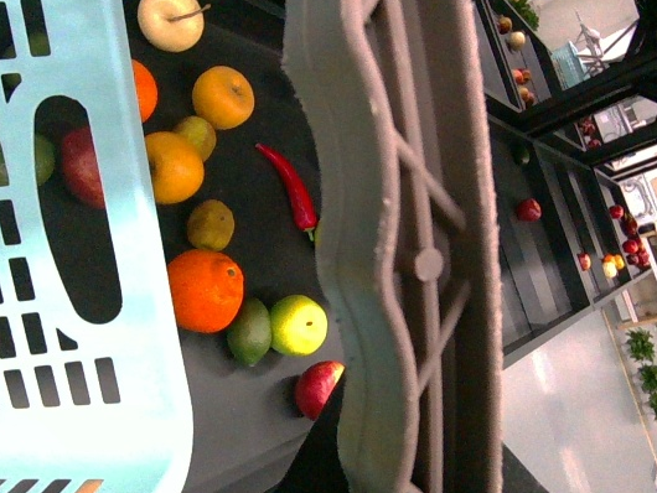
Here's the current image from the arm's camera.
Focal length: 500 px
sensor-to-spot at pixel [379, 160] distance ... 6 cm
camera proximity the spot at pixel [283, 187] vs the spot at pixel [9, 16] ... the spot at pixel [9, 16]
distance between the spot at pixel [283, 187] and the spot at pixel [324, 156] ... 66 cm
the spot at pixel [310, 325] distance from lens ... 59 cm
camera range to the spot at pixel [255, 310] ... 56 cm
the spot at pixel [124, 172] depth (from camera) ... 22 cm
